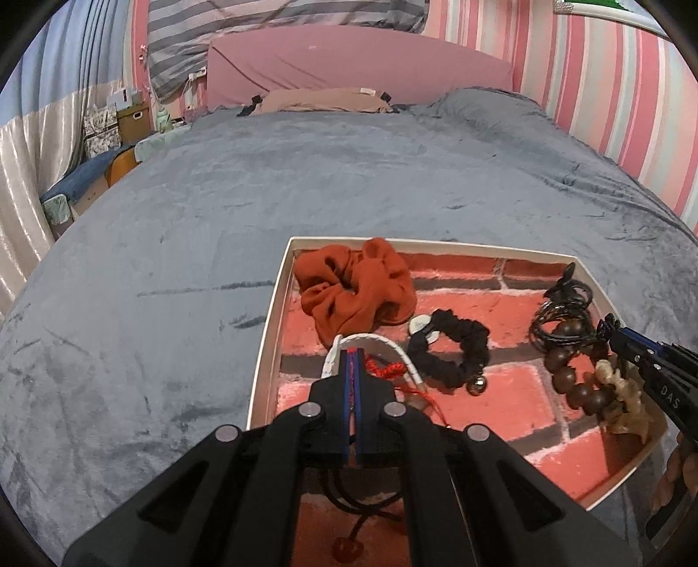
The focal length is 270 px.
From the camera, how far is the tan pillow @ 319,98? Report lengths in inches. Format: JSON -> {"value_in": 44.5}
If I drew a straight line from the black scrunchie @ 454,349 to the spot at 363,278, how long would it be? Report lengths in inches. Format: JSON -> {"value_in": 3.5}
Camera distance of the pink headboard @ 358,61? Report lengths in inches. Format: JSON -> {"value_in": 45.2}
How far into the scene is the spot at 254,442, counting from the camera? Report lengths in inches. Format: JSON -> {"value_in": 2.7}
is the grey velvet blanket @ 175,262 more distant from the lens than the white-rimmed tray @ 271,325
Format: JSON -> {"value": true}
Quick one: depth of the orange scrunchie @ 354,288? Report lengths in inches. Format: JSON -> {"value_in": 6.8}
